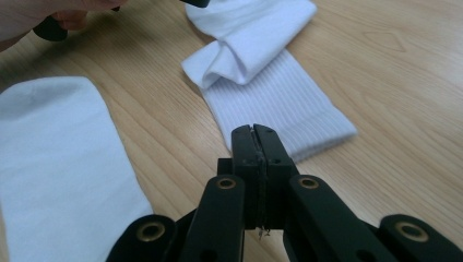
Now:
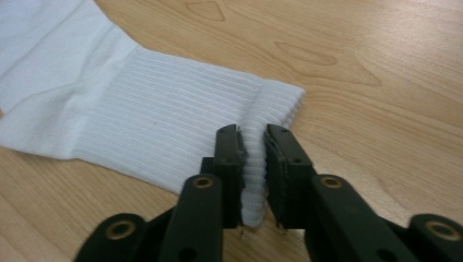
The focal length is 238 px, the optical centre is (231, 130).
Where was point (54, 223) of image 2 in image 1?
hidden
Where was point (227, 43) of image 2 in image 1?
[411, 72]
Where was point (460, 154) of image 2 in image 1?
out of view
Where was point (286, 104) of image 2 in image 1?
moved
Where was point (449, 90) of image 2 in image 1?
out of view
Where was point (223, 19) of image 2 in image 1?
[403, 50]
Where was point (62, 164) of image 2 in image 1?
hidden
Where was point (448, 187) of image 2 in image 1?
out of view
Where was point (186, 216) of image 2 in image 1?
on the gripper
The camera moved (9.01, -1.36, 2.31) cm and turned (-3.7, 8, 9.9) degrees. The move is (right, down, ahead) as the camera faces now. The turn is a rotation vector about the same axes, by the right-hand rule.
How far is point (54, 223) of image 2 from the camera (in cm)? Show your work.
Match in image 1: hidden, so can't triangulate
Depth ≈ 11.1 cm
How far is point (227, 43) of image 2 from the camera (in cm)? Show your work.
Match in image 1: (411, 72)
Lens distortion: small
With the camera's turn undone = (411, 72) rotated by (3.7, -8, -9.9) degrees = (354, 36)
Disparity in x = 354 - 227 = 127 px
Pixels from centre = 354 - 231 = 123 px
Depth = (focal length * move right - pixels from centre * move ahead) / disparity = (238 * 9.01 - 123 * 2.31) / 127 = (2144.38 - 284.13) / 127 = 1860.25 / 127 = 14.6 cm
